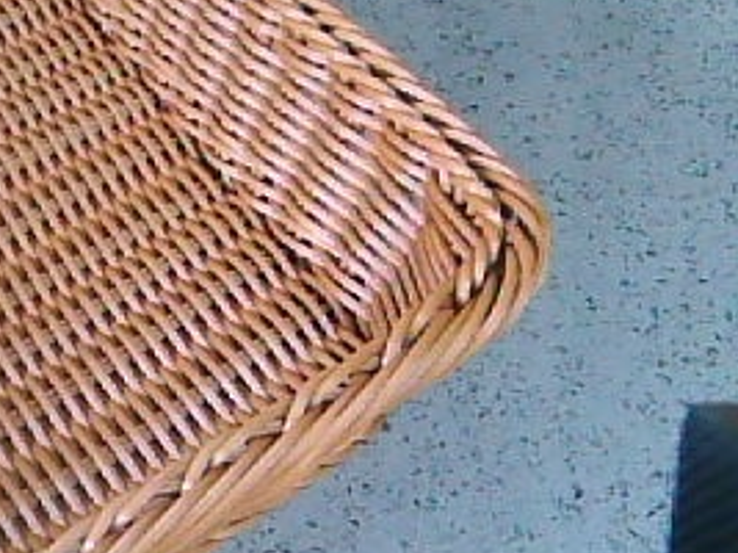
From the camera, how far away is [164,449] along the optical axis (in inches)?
12.93

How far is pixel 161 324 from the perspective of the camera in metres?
0.35

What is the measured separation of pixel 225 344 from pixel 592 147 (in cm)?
12.3

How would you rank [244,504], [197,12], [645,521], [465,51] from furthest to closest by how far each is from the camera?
[465,51] > [197,12] > [645,521] > [244,504]

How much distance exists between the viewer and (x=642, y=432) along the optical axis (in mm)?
333

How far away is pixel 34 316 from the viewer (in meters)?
0.35

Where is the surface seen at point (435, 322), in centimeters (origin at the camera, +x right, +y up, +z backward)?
(1.4, -0.9, -28.1)

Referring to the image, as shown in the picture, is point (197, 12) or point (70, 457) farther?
point (197, 12)

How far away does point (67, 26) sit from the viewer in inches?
16.66

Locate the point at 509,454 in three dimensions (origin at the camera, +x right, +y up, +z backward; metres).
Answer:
(0.034, -0.043, -0.333)

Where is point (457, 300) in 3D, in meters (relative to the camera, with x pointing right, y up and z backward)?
(0.018, -0.005, -0.285)

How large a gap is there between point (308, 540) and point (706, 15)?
207mm

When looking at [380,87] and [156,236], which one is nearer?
[380,87]

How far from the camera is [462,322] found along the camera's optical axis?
28.0 cm

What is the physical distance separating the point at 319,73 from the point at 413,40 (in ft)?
0.29

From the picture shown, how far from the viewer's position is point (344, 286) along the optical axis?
0.34 metres

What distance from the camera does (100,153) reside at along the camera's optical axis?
1.273ft

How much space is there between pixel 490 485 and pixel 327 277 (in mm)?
67

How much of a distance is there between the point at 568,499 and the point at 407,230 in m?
0.07

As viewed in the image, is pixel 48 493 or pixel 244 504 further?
pixel 48 493

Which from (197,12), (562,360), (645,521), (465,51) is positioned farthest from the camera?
(465,51)

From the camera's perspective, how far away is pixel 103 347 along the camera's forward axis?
34.5 centimetres
